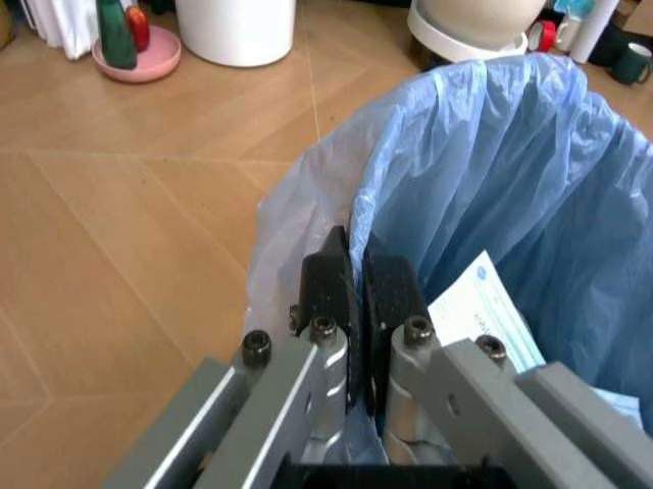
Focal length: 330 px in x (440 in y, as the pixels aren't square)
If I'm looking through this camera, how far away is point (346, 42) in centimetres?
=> 112.2
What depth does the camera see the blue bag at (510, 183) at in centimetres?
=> 21.0
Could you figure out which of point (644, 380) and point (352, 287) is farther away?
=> point (644, 380)
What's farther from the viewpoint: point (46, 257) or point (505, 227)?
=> point (46, 257)
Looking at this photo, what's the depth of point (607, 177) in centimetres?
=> 19.8
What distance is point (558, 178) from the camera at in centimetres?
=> 20.3
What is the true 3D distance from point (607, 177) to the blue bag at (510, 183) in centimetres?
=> 5.4
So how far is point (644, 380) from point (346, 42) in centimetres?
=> 109.8
